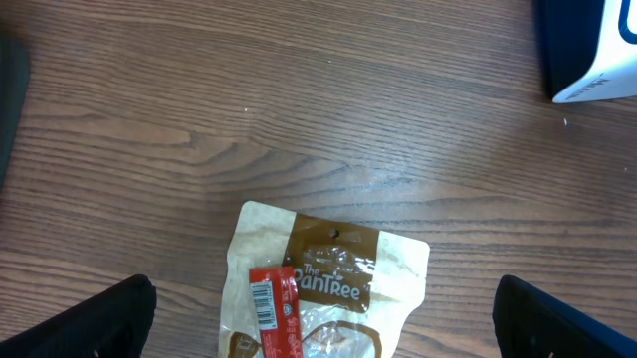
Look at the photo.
**With 0.2 m more along my pointing direction, would I still be short of the red stick pack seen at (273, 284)? Yes or no?**
no

**For alignment with the red stick pack, is a rightward move of the end effector required? Yes or no?**
no

**If we only count the gripper's forward direction, how far is the packet seen at (359, 265) from the fingertips? No need to be exact. Tell me briefly.**
0.12 m ahead.

**I'm aiming for the packet seen at (359, 265): left or right from here? Tell me briefly.**
From what I can see, right.

